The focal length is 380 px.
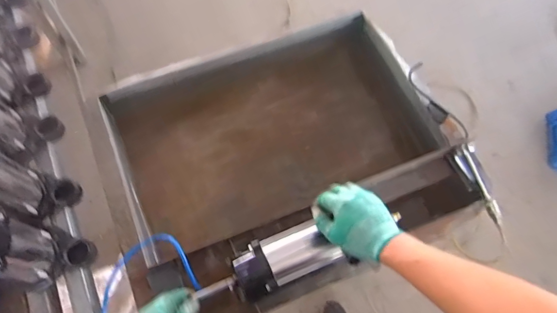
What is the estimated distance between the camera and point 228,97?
917 mm

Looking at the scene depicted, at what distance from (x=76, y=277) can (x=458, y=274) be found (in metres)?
0.634

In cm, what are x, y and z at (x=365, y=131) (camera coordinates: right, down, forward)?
(21.4, -6.2, 97.1)

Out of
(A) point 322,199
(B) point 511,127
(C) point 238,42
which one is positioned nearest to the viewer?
(A) point 322,199

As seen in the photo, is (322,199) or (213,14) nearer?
(322,199)

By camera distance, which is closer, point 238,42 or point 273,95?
point 273,95

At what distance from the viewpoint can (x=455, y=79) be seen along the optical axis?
179.4 cm

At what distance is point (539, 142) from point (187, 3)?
1.853 metres

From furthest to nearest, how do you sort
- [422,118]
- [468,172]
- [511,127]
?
[511,127] > [422,118] > [468,172]

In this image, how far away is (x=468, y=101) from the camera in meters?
1.796

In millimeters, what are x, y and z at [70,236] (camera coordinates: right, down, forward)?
(-407, 155, 695)

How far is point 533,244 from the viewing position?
1.675 metres

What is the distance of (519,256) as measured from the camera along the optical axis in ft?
5.585

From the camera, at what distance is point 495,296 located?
0.437m

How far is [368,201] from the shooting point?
589 mm

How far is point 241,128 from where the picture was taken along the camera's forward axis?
911 mm

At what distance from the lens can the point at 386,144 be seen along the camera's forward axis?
0.975 meters

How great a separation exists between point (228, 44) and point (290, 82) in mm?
1044

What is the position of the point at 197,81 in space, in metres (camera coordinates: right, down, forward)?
(-0.199, -0.181, 0.909)

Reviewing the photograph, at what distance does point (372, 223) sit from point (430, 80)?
4.792 feet

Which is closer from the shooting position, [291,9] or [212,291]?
[212,291]

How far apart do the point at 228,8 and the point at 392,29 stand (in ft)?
2.785

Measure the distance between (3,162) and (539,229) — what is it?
1.903m
